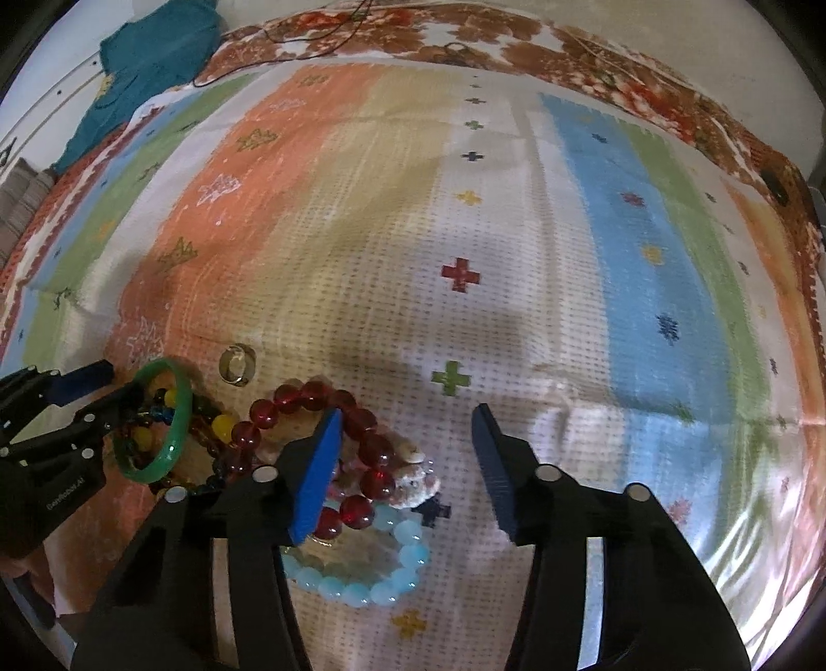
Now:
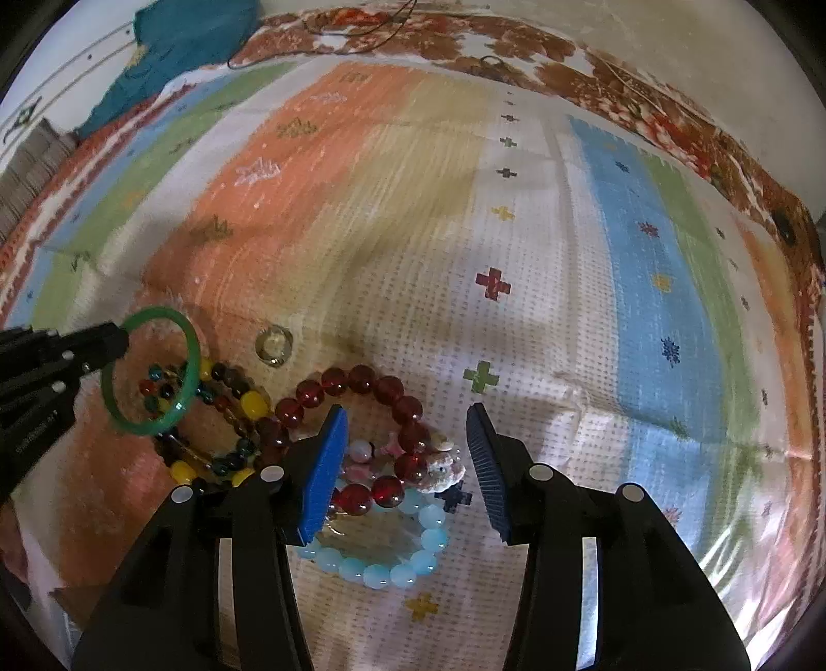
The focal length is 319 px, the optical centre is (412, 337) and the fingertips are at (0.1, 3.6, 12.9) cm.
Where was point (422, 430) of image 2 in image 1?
[384, 443]
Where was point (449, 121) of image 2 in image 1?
[411, 111]
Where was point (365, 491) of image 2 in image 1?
[333, 513]
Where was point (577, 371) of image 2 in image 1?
[563, 361]
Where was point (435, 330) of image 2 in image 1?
[397, 331]
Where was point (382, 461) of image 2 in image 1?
[350, 477]
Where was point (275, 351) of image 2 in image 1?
[239, 370]
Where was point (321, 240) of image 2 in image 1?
[280, 249]
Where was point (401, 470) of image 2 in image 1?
[368, 487]
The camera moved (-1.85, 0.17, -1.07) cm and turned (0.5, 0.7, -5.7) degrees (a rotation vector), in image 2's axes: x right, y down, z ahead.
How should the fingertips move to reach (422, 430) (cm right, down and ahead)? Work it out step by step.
Match in image 1: (384, 443)
Lens distortion: small
Corrected for the turn = (384, 443) rotated by (-0.5, -0.7, 5.7) degrees = (369, 443)
Disparity in x = 369 - 422 = -53 px
Pixels from centre = 369 - 412 = -43 px
Depth = (focal length * move right - pixels from centre * move ahead) / disparity = (319 * (-1.85) - (-43) * (-1.07)) / (-53) = (-590.15 - 46.01) / (-53) = -636.16 / (-53) = 12.0 cm
Right of the camera = (x - centre x) * depth / focal length = (422 - 412) * 12.0 / 319 = 0.4 cm
Down from the camera = (y - centre y) * depth / focal length = (430 - 337) * 12.0 / 319 = 3.5 cm
From the fingertips = (right, down, depth) - fingertips = (0.4, 3.5, 12.0) - (0.1, 3.6, 12.9) = (0.3, -0.1, -0.9) cm
Would the fingertips close on that exact spot? yes
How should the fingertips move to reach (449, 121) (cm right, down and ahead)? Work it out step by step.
Match in image 1: (411, 111)
Lens distortion: too large to triangulate
Depth ~ 24.3 cm
Right of the camera ~ 3.5 cm
Down from the camera ~ -20.0 cm
From the fingertips = (right, down, depth) - fingertips = (3.5, -20.0, 24.3) - (0.1, 3.6, 12.9) = (3.4, -23.6, 11.4) cm
Would the fingertips close on that exact spot? no
